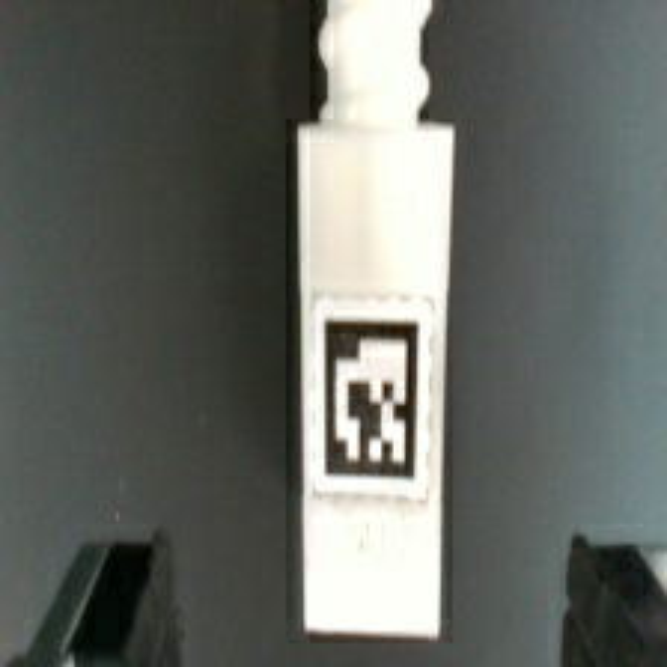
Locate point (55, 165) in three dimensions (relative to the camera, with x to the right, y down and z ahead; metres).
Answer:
(-0.077, -0.025, 0.129)

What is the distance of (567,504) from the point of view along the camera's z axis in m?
0.135

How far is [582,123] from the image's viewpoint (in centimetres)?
12.1

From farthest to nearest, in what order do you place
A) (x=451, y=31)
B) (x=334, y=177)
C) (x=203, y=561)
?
1. (x=203, y=561)
2. (x=451, y=31)
3. (x=334, y=177)

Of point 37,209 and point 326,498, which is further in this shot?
point 37,209

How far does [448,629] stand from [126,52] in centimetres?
12.9

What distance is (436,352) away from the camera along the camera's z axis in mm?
100

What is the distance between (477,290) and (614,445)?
0.046 m

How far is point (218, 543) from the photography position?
14.2 cm

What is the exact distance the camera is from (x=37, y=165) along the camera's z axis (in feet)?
0.423

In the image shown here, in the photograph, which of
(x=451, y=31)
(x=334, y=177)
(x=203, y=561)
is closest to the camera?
(x=334, y=177)

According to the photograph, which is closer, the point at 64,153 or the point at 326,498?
the point at 326,498

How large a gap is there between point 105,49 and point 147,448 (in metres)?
0.063

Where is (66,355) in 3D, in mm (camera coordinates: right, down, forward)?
(-78, 4, 136)

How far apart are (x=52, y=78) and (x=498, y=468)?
13.6 centimetres

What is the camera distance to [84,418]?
13.9cm

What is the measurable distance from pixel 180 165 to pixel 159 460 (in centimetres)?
4.9

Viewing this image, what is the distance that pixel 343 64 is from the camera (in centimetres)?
9.8

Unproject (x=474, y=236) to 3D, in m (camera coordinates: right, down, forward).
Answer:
(0.037, -0.014, 0.126)

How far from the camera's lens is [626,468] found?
0.133 metres

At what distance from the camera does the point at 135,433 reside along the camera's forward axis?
13.9 cm

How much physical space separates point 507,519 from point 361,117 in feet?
0.268

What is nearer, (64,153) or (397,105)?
(397,105)
